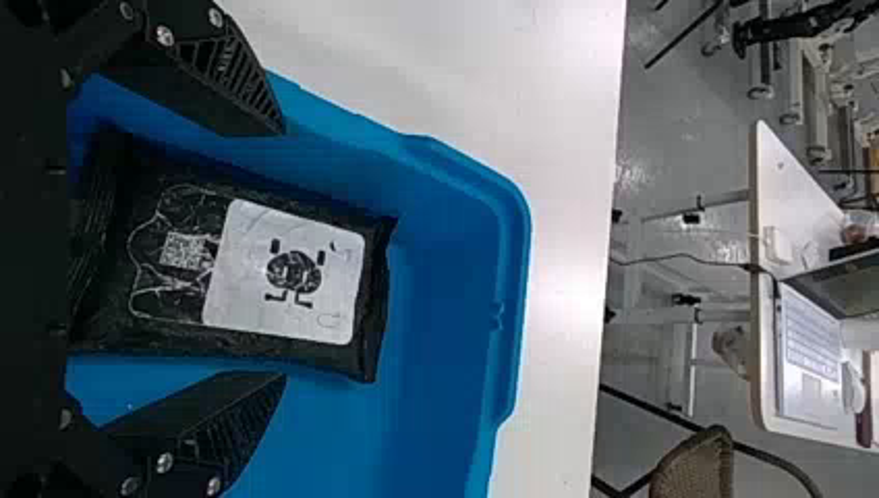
The width across the white label located at column 285, row 279 works out to 6.3 cm.
